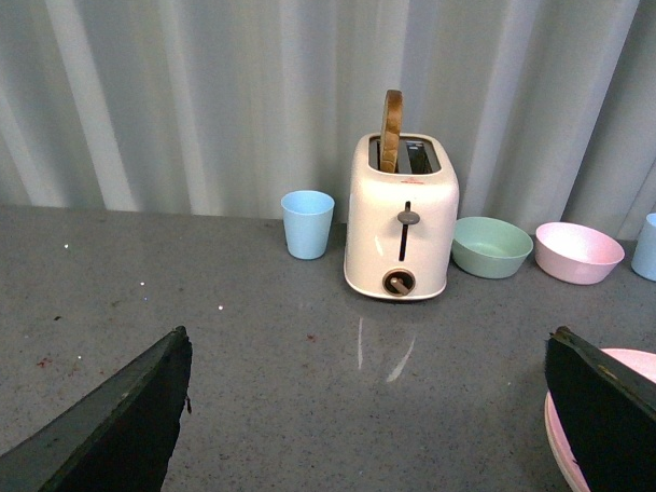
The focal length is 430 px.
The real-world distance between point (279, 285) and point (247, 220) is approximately 20.6 centimeters.
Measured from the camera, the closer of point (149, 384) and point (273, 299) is point (149, 384).
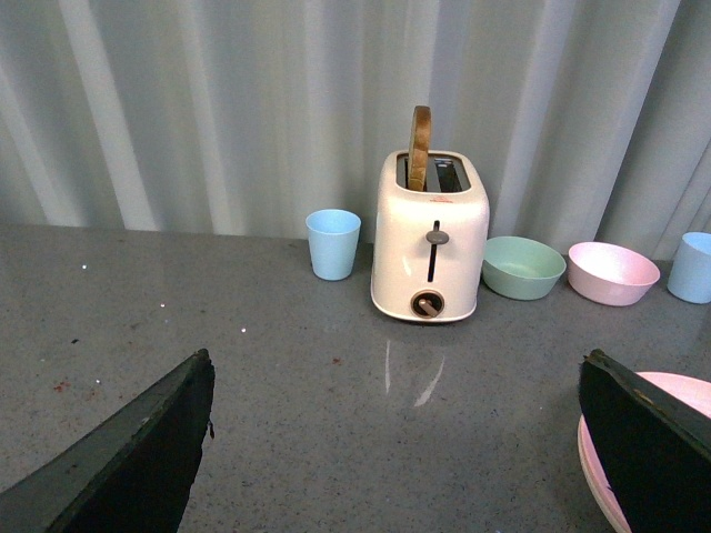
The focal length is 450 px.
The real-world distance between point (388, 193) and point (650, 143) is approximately 40.9 centimeters.
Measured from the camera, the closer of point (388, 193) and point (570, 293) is point (388, 193).
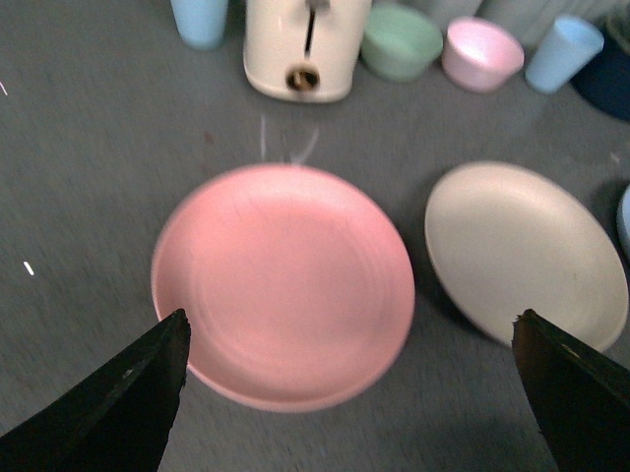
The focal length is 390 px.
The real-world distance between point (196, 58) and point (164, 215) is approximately 24.4 centimeters.
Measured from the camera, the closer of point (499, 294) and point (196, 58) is point (499, 294).
